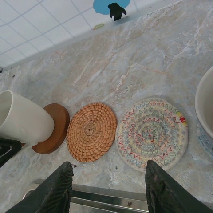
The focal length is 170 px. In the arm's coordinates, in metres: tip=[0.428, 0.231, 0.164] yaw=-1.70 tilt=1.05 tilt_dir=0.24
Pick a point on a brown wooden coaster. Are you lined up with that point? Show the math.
Brown wooden coaster: at (56, 129)
Where the gripper would land if lowered vertically: (175, 185)
Gap right in the picture ≈ -0.208 m
Gap up in the picture ≈ 0.109 m
Picture right, in the arm's axes = (cos(yaw), sin(yaw)) = (cos(-1.70), sin(-1.70)) = (-0.129, -0.992)
Picture up, in the arm's axes = (-sin(yaw), cos(yaw)) = (0.992, -0.129)
Move = gap right × picture right + gap up × picture up = -0.208 × (-0.129, -0.992) + 0.109 × (0.992, -0.129) = (0.135, 0.192) m
New position = tip + move = (0.428, 0.231) + (0.135, 0.192) = (0.563, 0.423) m
Distance to move = √(0.135² + 0.192²) = 0.235 m
Lined up (within 0.02 m)? 0.235 ≥ 0.02, so no
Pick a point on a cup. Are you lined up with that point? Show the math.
Cup: at (18, 120)
Where the gripper would land if lowered vertically: (175, 185)
Gap right in the picture ≈ -0.202 m
Gap up in the picture ≈ 0.097 m
Picture right, in the arm's axes = (cos(yaw), sin(yaw)) = (cos(-1.70), sin(-1.70)) = (-0.129, -0.992)
Picture up, in the arm's axes = (-sin(yaw), cos(yaw)) = (0.992, -0.129)
Move = gap right × picture right + gap up × picture up = -0.202 × (-0.129, -0.992) + 0.097 × (0.992, -0.129) = (0.122, 0.188) m
New position = tip + move = (0.428, 0.231) + (0.122, 0.188) = (0.550, 0.419) m
Distance to move = √(0.122² + 0.188²) = 0.224 m
Lined up (within 0.02 m)? 0.224 ≥ 0.02, so no
